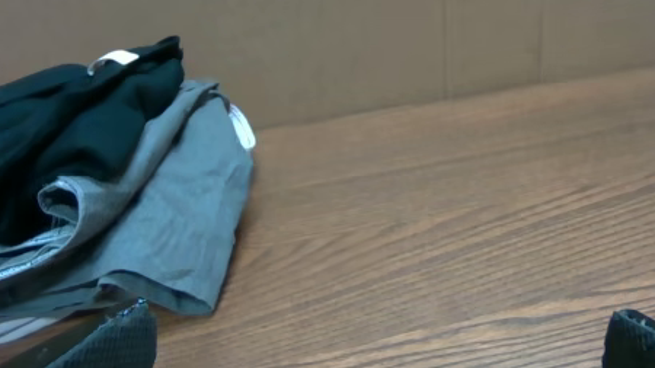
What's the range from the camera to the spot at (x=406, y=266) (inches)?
around 14.3 inches
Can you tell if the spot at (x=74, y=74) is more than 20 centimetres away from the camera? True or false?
true
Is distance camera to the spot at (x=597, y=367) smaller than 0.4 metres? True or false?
true
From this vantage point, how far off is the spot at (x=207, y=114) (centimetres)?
around 44.7 centimetres
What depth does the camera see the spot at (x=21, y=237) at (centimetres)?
around 32.4 centimetres
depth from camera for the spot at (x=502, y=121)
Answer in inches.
around 21.7 inches
